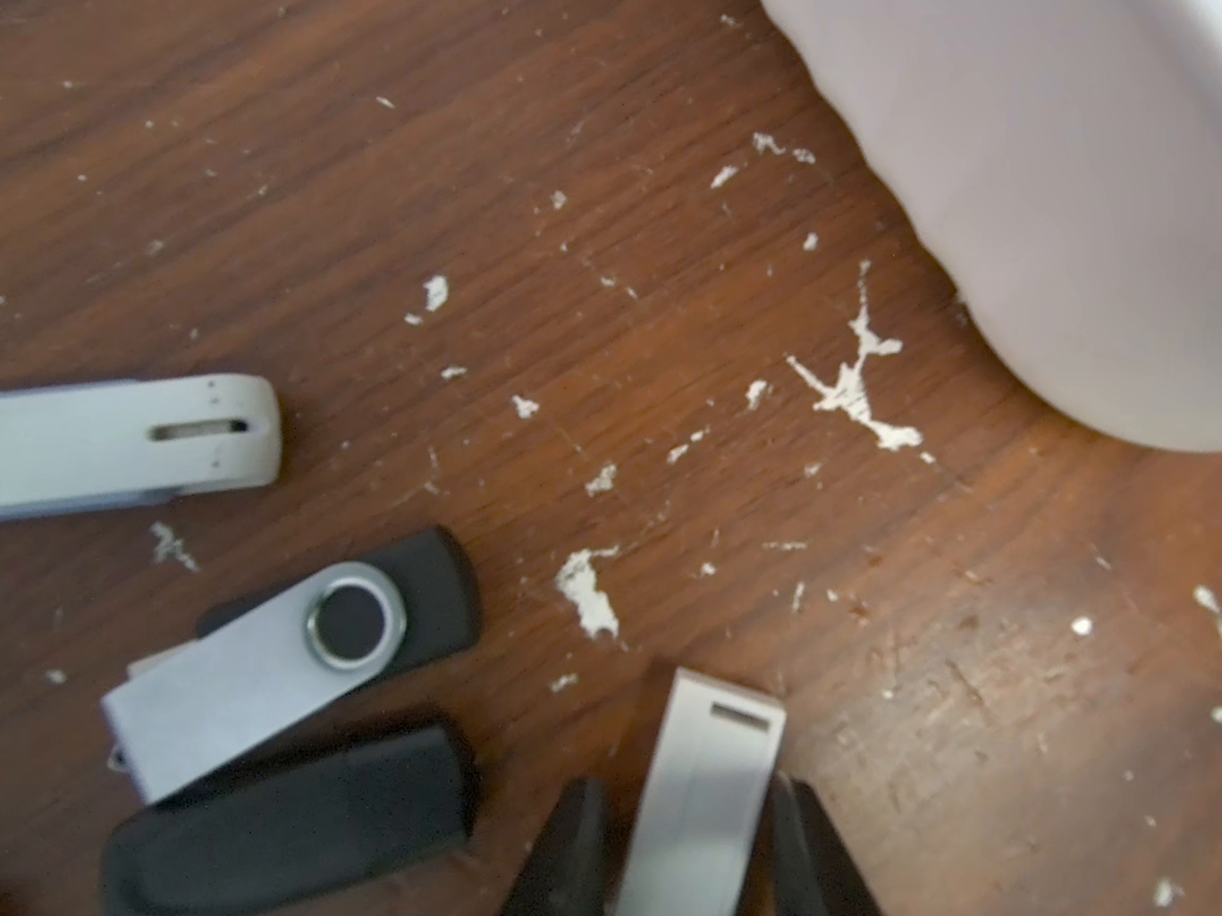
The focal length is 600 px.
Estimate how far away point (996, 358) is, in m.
0.109
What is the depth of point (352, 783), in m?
0.084
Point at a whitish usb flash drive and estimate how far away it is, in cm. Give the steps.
Position in the image: (26, 454)
Edges: (57, 387), (69, 511)
Apparent size = √((69 − 57)² + (511 − 387)²) = 125 px
Real size ≈ 1.7 cm
Distance = focal length × real size / apparent size = 600 × 1.7 / 125 = 8.2 cm
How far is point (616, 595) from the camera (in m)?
0.099
